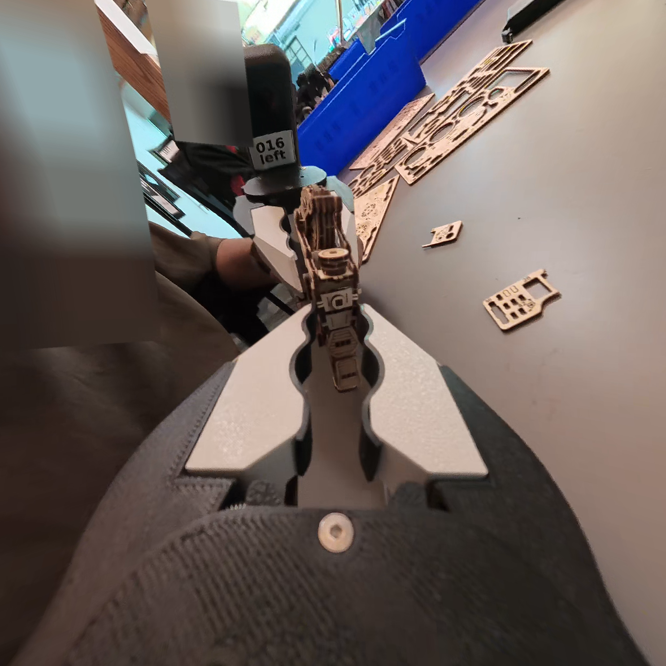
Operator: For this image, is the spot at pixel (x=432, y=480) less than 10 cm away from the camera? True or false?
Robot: True.
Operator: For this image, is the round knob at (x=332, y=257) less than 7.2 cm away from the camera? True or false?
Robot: False.
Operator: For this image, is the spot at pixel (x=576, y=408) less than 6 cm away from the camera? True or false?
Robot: False.
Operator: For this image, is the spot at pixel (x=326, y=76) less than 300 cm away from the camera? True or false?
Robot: True.
